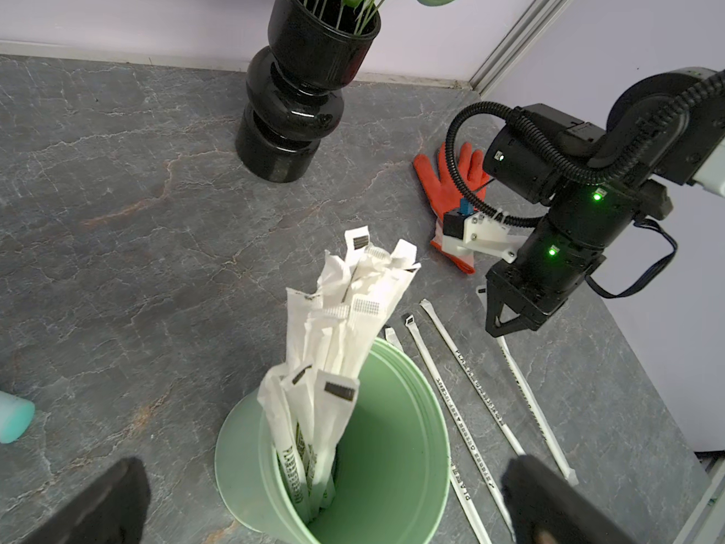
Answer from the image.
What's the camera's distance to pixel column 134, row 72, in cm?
roughly 39.0cm
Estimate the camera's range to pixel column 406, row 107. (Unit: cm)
roughly 62.4cm
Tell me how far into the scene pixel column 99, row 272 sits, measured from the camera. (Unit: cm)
roughly 29.4cm
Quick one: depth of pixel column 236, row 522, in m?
roughly 0.276m
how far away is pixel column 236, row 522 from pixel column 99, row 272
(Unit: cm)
roughly 22.1cm
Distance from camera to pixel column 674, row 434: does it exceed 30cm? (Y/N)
Y
